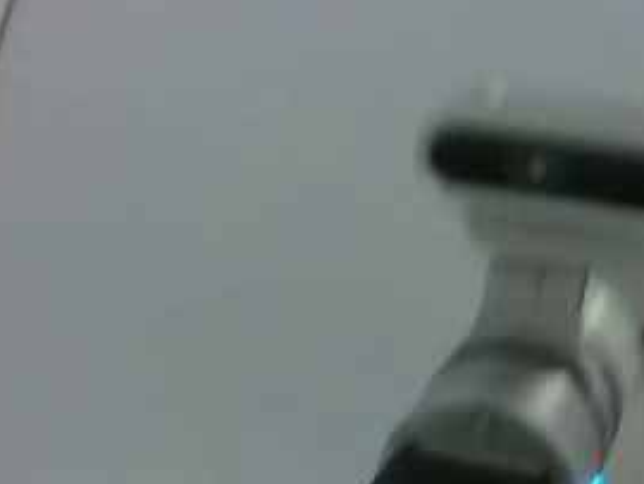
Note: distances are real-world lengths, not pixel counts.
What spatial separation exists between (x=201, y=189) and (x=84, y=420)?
0.155 m

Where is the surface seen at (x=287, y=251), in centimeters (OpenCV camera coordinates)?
(-2.0, 0.6, 86.2)

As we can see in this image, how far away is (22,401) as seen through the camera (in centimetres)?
87.9

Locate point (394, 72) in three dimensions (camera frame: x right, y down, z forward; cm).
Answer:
(4.3, -9.9, 86.4)

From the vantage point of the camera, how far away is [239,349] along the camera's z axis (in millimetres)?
860

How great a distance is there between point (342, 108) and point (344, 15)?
0.179ft

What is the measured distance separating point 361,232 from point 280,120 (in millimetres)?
83

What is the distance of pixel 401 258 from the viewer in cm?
85.1

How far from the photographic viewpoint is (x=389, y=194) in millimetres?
856

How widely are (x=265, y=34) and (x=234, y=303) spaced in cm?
16.0

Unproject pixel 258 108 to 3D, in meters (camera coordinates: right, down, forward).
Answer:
(-0.037, -0.079, 0.874)

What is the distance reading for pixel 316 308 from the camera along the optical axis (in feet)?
2.808

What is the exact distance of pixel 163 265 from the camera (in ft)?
2.867

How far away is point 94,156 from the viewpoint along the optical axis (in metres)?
0.888

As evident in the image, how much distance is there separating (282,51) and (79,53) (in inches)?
4.86

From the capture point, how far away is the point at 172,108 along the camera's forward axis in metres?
0.883

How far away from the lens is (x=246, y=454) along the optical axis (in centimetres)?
85.2

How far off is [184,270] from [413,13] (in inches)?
7.97
